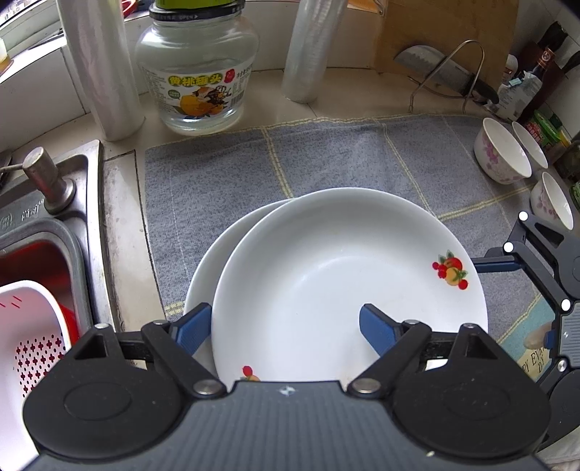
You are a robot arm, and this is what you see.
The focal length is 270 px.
(1) Can you tell how far the point at [313, 166] is from the camera? Round it.
Solution: 0.26 m
(2) What's the camera's distance to the point at [331, 293]? Round it.
Solution: 0.17 m
(3) Estimate depth: the point at [327, 274]. Round it.
Solution: 0.17 m
(4) What's farther from the viewpoint: the point at [222, 188] or the point at [324, 252]?
Solution: the point at [222, 188]
